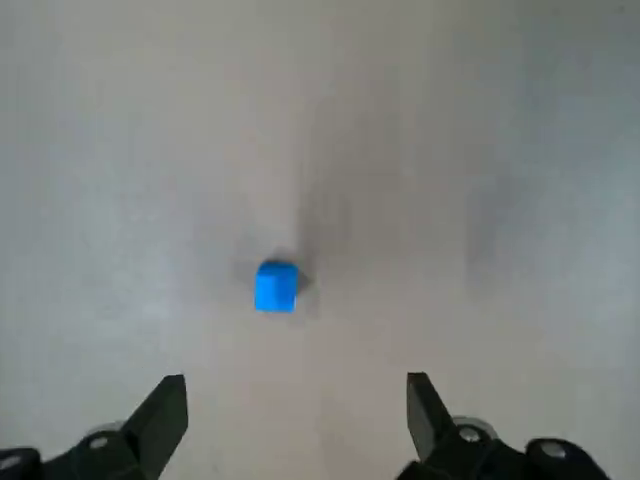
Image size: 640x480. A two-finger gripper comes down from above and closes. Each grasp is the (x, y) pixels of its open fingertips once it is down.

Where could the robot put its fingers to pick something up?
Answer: [[239, 280], [317, 284]]

